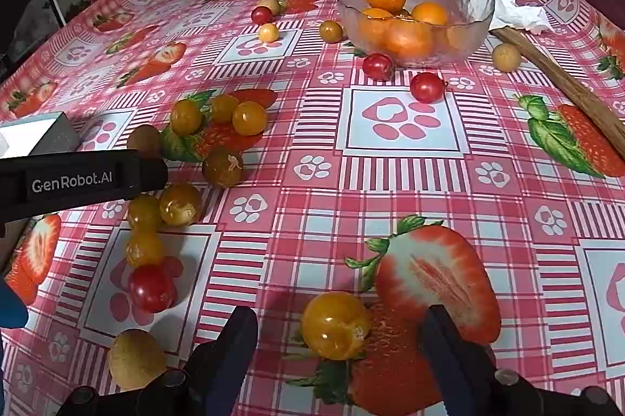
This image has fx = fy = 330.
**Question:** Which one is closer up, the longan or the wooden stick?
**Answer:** the longan

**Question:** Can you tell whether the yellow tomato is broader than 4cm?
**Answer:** no

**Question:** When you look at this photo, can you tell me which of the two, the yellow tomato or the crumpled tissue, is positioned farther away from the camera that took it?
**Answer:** the crumpled tissue

